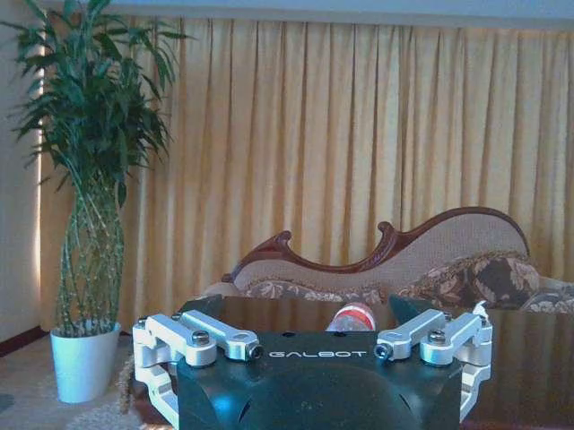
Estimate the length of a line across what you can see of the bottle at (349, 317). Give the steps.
Real size ≈ 6.1 cm
Edge pixels: (334, 317), (373, 317)
Size in pixels = 373 - 334 = 39 px
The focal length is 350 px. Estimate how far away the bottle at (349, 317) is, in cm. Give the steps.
Depth = focal length × real size / size in pixels = 350 × 6.1 / 39 = 54.7 cm
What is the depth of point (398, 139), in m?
2.436
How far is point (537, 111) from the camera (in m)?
2.471
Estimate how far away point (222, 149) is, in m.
2.493
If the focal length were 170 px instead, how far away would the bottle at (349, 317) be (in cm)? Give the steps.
Depth = focal length × real size / size in pixels = 170 × 6.1 / 39 = 26.6 cm
